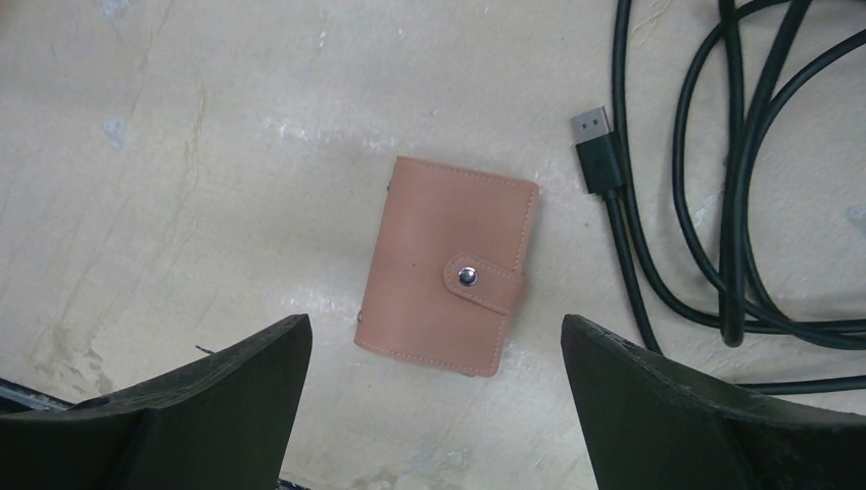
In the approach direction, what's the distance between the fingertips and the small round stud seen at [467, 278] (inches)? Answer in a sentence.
The fingertips would draw even with the small round stud seen at [467, 278] after a forward move of 2.3 in.
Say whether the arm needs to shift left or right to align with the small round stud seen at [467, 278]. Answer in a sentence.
Relative to the end effector, the small round stud seen at [467, 278] falls on the right.
